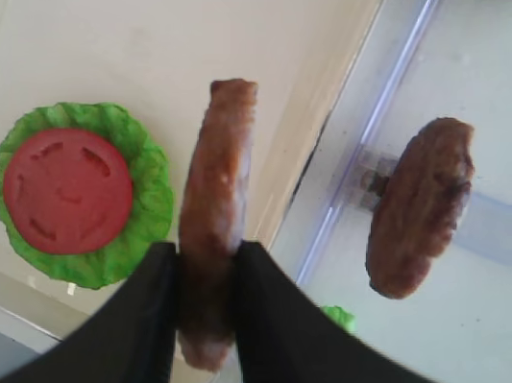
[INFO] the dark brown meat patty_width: 1.5 centimeters
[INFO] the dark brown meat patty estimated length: 7.5 centimeters
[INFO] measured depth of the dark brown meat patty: 10.9 centimeters
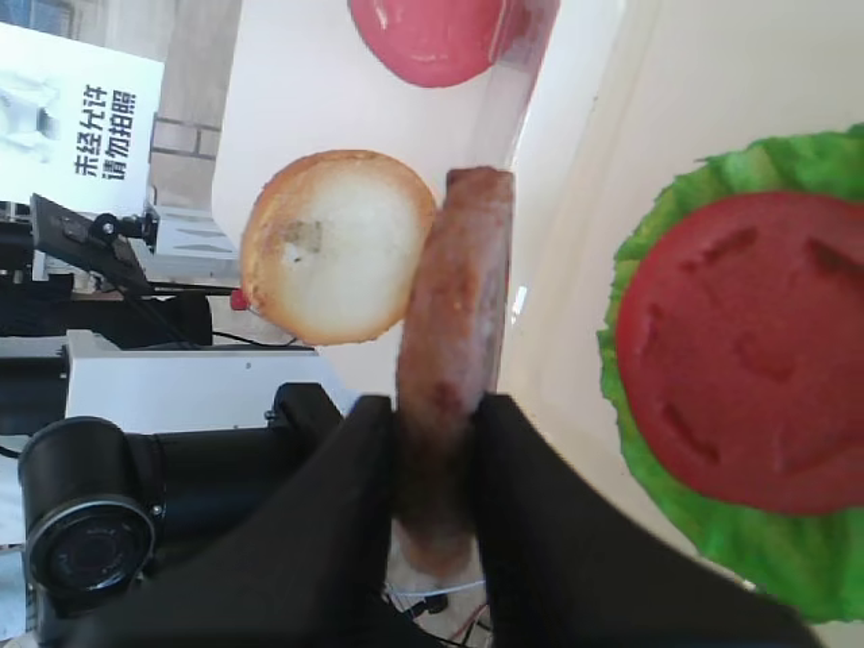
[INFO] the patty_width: 1.7 centimeters
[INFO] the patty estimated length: 7.5 centimeters
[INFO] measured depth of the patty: 11.0 centimeters
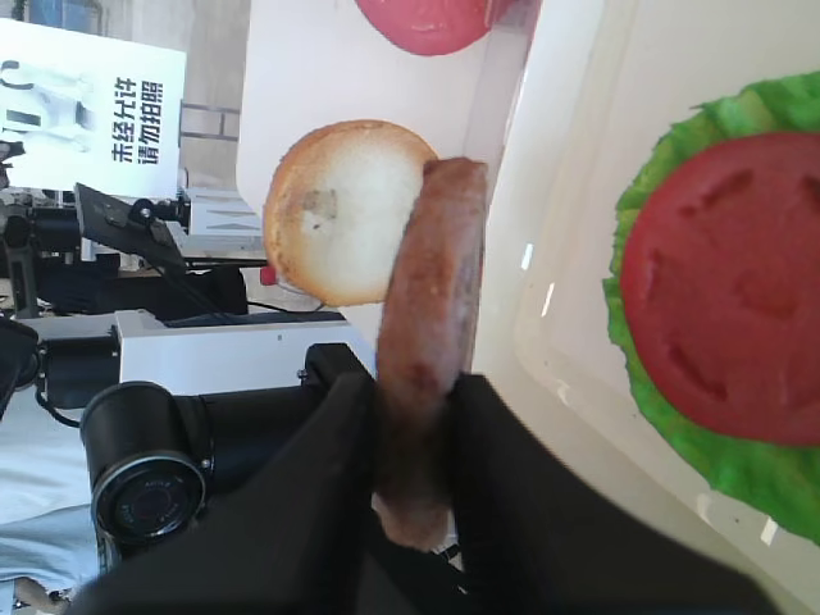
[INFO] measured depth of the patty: 11.0 centimeters
